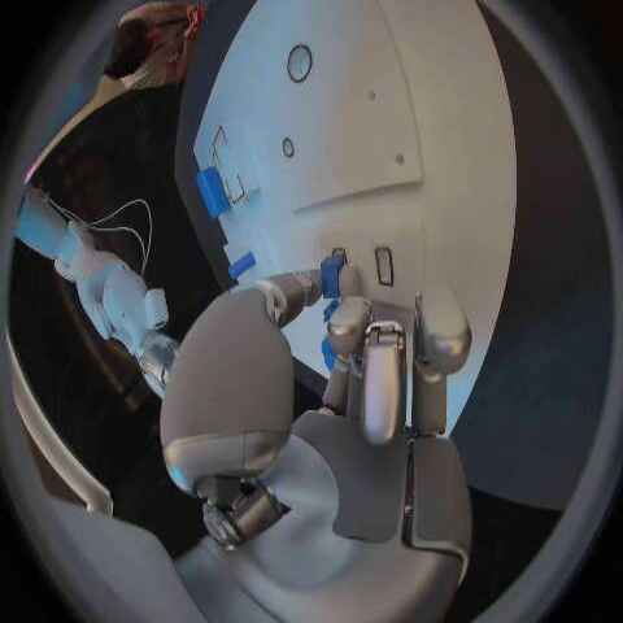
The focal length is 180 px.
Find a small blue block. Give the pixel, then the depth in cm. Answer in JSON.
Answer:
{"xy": [332, 273], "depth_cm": 13.0}

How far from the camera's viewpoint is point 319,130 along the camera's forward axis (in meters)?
0.09

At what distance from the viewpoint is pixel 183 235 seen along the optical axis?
18.95 inches

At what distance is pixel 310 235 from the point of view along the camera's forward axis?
14.8 cm

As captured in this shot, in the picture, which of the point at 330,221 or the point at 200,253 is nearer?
the point at 330,221

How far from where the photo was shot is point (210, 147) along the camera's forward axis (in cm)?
17.8

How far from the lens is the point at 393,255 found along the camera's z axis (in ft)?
0.34

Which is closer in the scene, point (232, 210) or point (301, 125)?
point (301, 125)

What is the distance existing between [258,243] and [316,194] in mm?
122

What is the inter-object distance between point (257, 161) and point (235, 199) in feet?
0.16

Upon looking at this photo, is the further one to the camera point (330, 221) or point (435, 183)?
point (330, 221)

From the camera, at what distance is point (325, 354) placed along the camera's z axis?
0.722 ft

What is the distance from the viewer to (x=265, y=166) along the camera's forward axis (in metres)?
0.14

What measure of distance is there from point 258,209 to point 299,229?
6.4 centimetres

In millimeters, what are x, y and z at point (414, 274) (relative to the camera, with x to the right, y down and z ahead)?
(64, -18, 100)

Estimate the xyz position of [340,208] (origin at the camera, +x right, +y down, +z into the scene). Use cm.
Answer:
(1.9, -5.8, 11.6)

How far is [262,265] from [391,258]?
0.18 m

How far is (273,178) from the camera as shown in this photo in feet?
0.46
